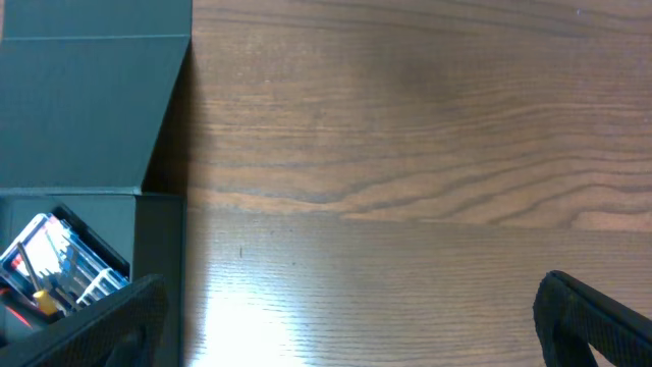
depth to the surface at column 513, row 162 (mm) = 322
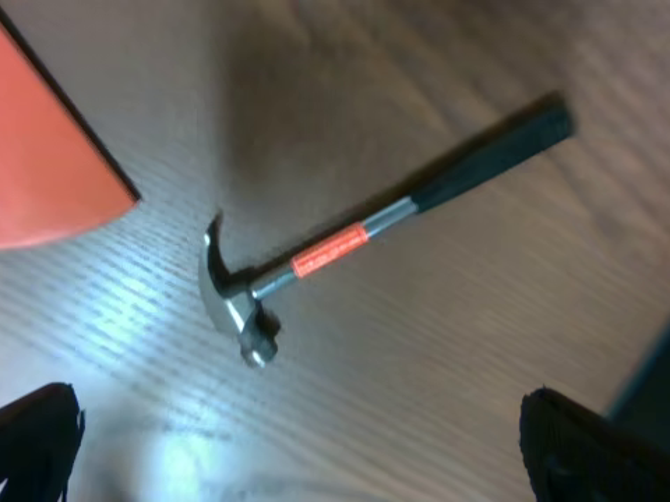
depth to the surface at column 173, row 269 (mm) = 201
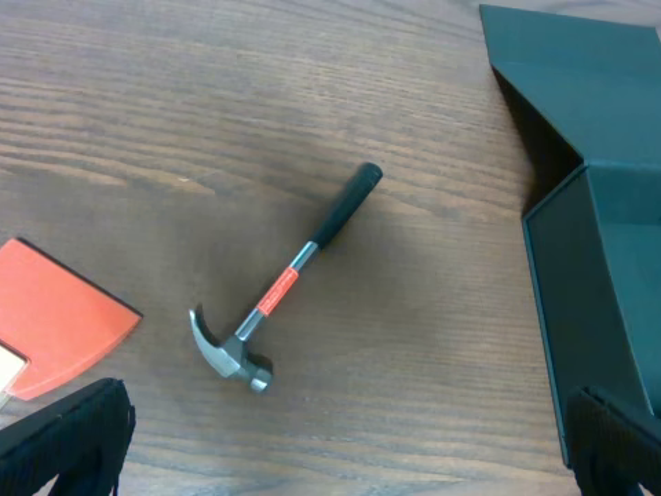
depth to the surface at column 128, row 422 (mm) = 97
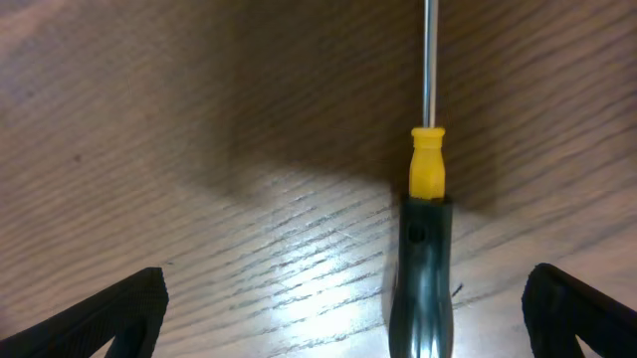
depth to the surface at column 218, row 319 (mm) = 146
